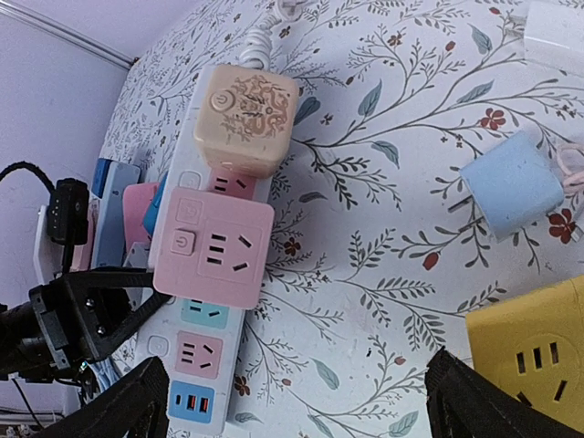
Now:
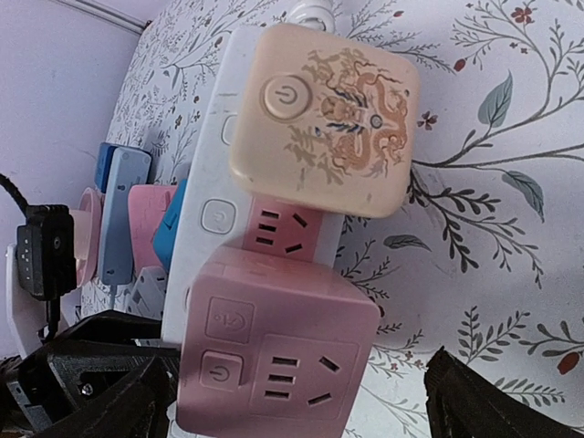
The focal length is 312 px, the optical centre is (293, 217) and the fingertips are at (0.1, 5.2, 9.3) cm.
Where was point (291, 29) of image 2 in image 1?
[225, 67]
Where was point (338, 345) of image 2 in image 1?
[249, 229]
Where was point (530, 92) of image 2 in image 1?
[393, 90]
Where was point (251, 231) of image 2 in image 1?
[210, 188]
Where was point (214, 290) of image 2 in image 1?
[182, 194]
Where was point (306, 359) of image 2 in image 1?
[231, 236]
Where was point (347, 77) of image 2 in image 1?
[254, 89]
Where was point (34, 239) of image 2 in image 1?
[63, 199]
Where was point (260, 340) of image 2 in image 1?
[205, 222]
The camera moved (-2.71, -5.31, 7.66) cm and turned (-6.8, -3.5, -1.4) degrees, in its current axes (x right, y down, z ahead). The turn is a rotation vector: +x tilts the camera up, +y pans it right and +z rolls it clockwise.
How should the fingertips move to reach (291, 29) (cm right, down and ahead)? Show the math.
Same point in image 1: (225, 67)
Lens distortion: too large to triangulate
Depth ≈ 8.5 cm
Right of the camera ≈ -0.1 cm
Down from the camera ≈ -5.9 cm
From the fingertips = (right, down, depth) − fingertips = (-0.1, -5.9, 8.5) − (0.1, 5.2, 9.3) = (-0.2, -11.1, -0.8) cm
Between the fingers? no
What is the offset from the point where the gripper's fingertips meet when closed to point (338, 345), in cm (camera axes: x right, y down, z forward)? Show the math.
Same point in image 1: (249, 229)
Lens distortion: small
Without the rotation = (249, 229) rotated by (6.8, 3.5, 1.4) degrees = (268, 191)
Disparity in y = 191 − 345 = -154 px
Pixels from centre = 191 − 217 = -26 px
Depth = (focal length × move down − pixels from centre × move ahead) / disparity = (312 × (-5.31) − (-26) × 7.66) / (-154) = (-1656.72 − (-199.16)) / (-154) = -1457.56 / (-154) = 9.5 cm
Right of the camera ≈ 1.4 cm
Down from the camera ≈ 4.1 cm
From the fingertips = (right, down, depth) − fingertips = (1.4, 4.1, 9.5) − (0.1, 5.2, 9.3) = (1.3, -1.1, 0.2) cm
Between the fingers? maybe
